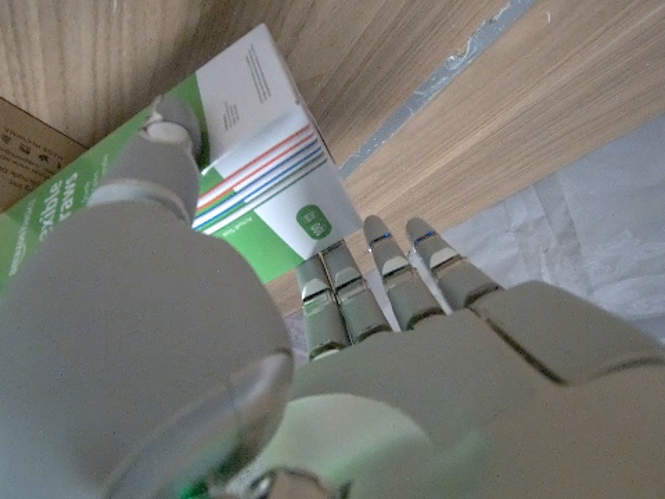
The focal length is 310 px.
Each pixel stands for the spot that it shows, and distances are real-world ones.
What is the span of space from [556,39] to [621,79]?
104 millimetres

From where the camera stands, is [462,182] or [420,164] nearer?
[420,164]

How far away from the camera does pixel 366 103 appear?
0.240m

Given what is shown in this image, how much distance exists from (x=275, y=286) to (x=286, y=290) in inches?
1.80

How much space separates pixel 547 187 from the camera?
1.331 ft

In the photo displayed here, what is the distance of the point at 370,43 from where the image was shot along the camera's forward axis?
199mm

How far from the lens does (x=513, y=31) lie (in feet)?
0.687

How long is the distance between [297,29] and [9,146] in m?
0.173

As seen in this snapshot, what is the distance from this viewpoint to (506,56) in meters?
0.227

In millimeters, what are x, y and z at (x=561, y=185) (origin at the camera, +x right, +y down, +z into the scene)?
(292, -75, 393)

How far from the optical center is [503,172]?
375mm

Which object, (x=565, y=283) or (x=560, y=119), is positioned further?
(x=565, y=283)

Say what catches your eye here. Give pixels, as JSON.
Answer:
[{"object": "green box", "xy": [24, 232]}]

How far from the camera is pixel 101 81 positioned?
187 mm

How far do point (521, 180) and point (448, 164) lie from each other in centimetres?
13.9

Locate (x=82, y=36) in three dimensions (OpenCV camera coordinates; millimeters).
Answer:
(-131, -102, 165)

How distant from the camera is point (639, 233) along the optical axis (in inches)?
12.80

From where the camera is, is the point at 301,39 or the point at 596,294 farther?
the point at 596,294
